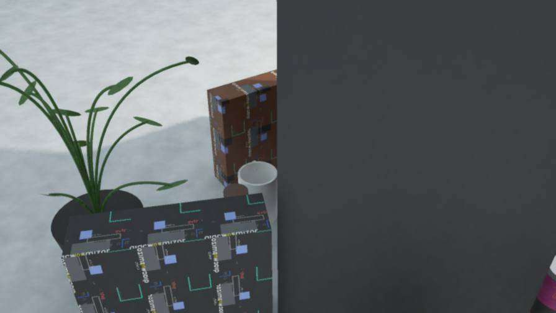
Prompt: Report the point-to-point distance between point (250, 174) and point (215, 145). Measure in meters.
Response: The segment joining point (250, 174) and point (215, 145) has a length of 0.101 metres.

Prompt: Report the point-to-point distance between point (5, 116) and point (344, 280). Measure in meters.
Response: The segment joining point (5, 116) and point (344, 280) has a length of 0.997 metres.

Prompt: Report the point-to-point distance between point (115, 209) and point (219, 150). Measure in meters.
Response: The segment joining point (115, 209) and point (219, 150) has a length of 0.247 metres.

Prompt: Looking at this photo, what's the depth of point (115, 209) in meters?
Response: In this image, the depth of point (115, 209) is roughly 0.746 metres.

Prompt: From where this photo was taken, how far away is point (219, 150) in meters?
Response: The camera sees point (219, 150) at a depth of 0.935 metres.

